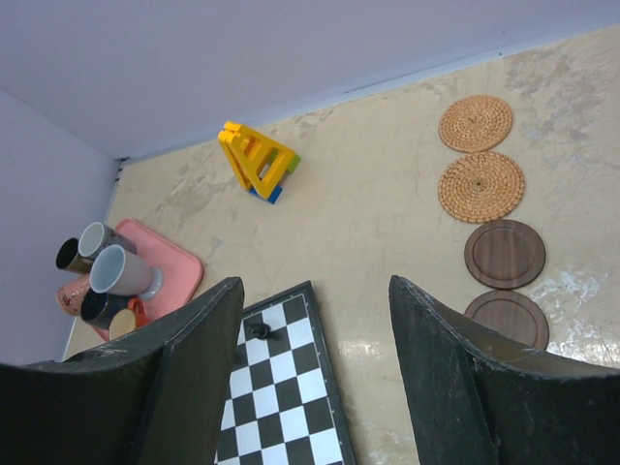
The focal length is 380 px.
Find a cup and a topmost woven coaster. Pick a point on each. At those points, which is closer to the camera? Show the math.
Cup: at (98, 236), depth ≈ 72.4 cm
Topmost woven coaster: at (477, 123), depth ≈ 54.7 cm
Comparison: 54.7 < 72.4
Closer to the camera: topmost woven coaster
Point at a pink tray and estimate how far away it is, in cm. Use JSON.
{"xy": [181, 268], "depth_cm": 70.2}
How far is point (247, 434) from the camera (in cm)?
50.3
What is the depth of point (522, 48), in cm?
56.7
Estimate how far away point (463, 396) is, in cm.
7.3
